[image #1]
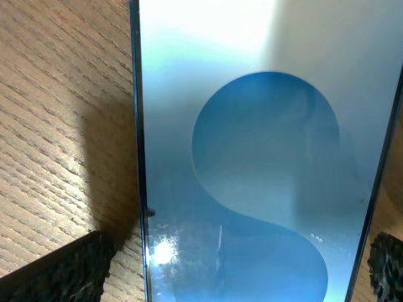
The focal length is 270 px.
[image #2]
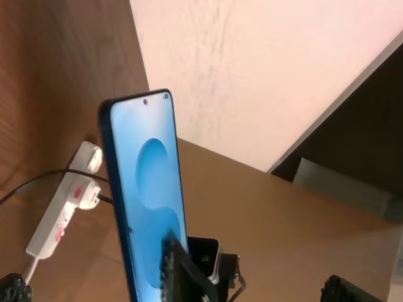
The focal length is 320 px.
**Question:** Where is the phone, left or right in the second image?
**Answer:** left

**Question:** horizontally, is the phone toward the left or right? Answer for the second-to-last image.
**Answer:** right

